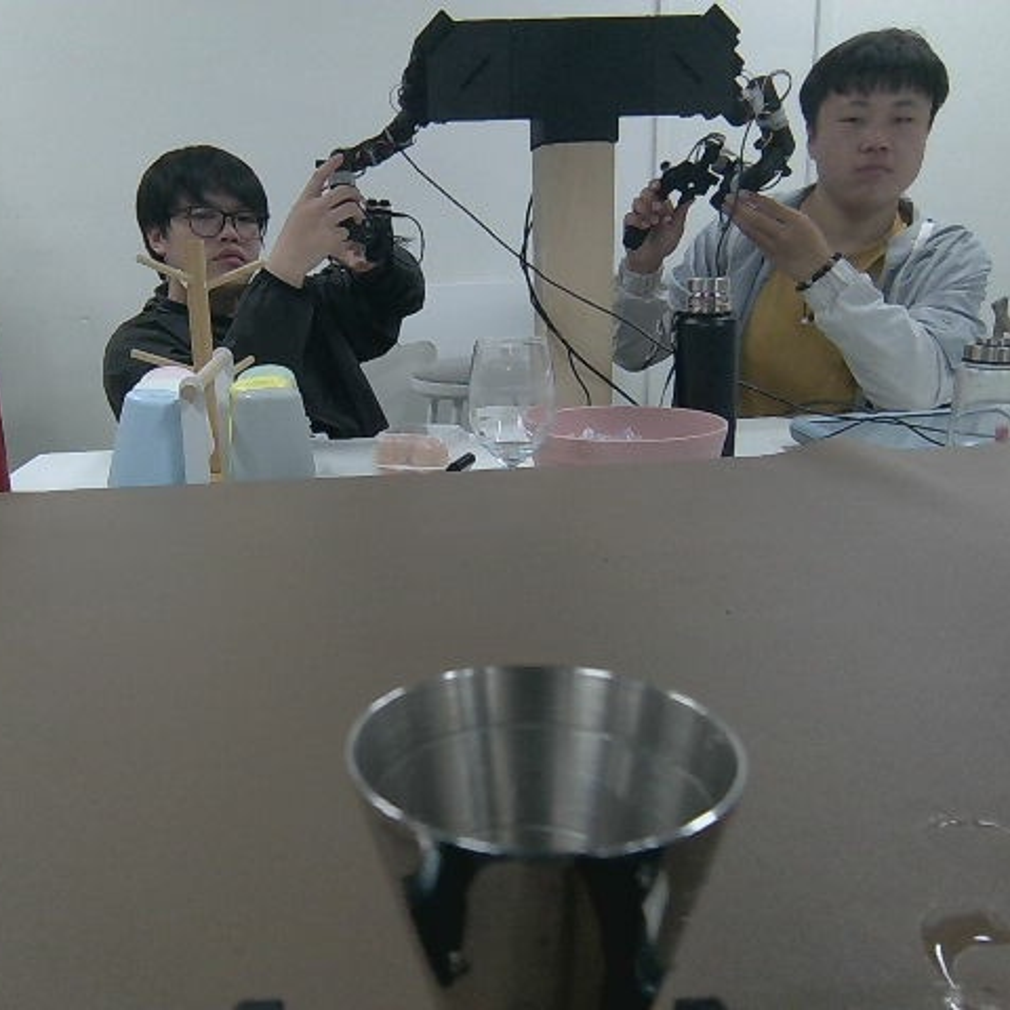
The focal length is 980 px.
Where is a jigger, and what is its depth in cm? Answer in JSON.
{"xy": [548, 800], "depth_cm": 14.1}
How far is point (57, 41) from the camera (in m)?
2.35
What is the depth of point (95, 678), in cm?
41.9
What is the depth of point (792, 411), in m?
1.63
